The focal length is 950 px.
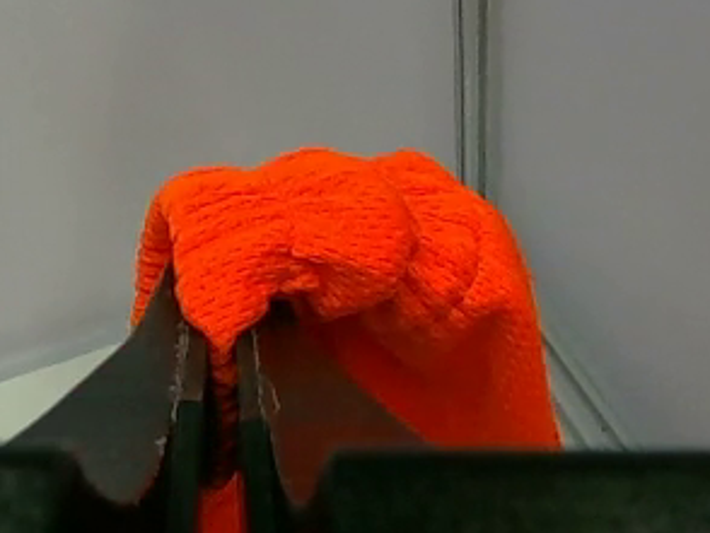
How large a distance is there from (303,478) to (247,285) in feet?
0.145

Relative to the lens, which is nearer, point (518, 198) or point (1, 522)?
point (1, 522)

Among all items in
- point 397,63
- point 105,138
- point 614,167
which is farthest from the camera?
point 397,63

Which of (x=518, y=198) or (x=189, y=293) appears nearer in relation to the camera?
(x=189, y=293)

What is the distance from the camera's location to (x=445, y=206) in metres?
0.135

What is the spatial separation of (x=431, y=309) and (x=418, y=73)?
0.750m

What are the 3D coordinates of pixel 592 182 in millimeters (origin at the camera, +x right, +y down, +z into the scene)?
(179, -66, 746)

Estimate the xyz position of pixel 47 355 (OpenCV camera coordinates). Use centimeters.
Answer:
(-29.9, 8.7, 90.2)

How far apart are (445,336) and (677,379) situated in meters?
0.641

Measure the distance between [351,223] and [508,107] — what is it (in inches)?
29.71

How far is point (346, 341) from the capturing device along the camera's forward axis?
0.430 ft

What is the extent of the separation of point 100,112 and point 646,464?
2.498 ft

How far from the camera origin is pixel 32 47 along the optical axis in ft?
2.266

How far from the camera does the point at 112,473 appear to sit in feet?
0.236

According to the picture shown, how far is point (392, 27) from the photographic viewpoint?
809 millimetres

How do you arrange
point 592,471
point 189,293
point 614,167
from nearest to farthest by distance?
point 592,471
point 189,293
point 614,167

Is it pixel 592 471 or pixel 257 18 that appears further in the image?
pixel 257 18

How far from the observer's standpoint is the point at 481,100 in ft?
2.868

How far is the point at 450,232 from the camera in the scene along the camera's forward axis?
132mm

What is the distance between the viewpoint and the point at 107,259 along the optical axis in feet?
2.831

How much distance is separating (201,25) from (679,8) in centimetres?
35.5

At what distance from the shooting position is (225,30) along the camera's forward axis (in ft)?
2.452

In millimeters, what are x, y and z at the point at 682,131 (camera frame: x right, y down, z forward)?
(203, -86, 616)
